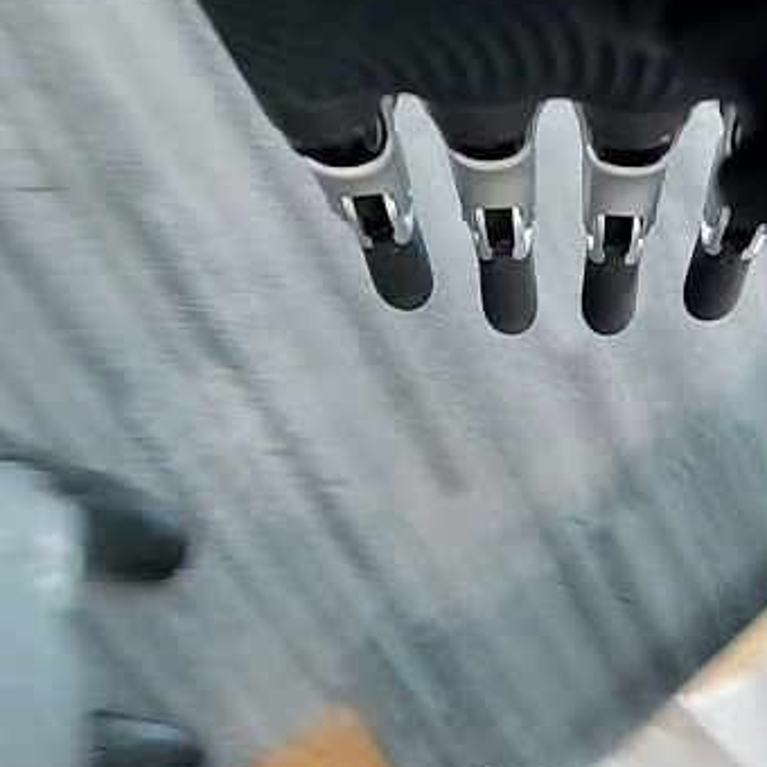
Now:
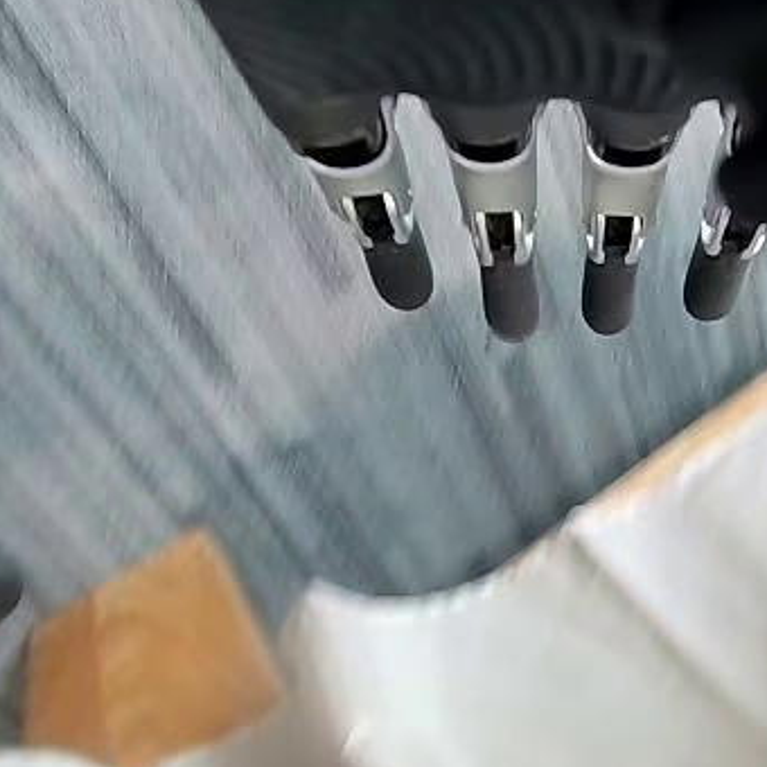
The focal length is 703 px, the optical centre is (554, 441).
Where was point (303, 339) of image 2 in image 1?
[430, 532]
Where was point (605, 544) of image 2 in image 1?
[718, 722]
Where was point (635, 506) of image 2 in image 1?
[740, 684]
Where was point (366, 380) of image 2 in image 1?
[481, 562]
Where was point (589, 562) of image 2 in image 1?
[705, 739]
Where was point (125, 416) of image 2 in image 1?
[288, 610]
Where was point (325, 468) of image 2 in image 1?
[448, 643]
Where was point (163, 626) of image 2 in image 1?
out of view
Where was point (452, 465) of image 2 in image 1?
[555, 633]
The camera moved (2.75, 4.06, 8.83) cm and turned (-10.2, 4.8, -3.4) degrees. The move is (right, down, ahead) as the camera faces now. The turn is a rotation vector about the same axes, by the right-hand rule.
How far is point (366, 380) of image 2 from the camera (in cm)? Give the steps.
In image 1: (481, 562)
Lens distortion: small
With the camera's turn undone = (481, 562) rotated by (10.2, -4.8, 3.4) degrees = (419, 430)
Parallax in x = 419 - 366 = 53 px
Pixels from centre = 419 - 554 = -135 px
Depth = (focal length × move right - pixels from centre × move ahead) / parallax = (703 × 2.75 - (-135) × 8.83) / 53 = (1933.25 - (-1192.05)) / 53 = 3125.3 / 53 = 59.0 cm
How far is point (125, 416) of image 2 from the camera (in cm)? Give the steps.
In image 1: (288, 610)
Lens distortion: small
With the camera's turn undone = (288, 610) rotated by (10.2, -4.8, 3.4) degrees = (220, 468)
Parallax in x = 220 - 125 = 95 px
Pixels from centre = 220 - 554 = -334 px
Depth = (focal length × move right - pixels from centre × move ahead) / parallax = (703 × 2.75 - (-334) × 8.83) / 95 = (1933.25 - (-2949.22)) / 95 = 4882.47 / 95 = 51.4 cm
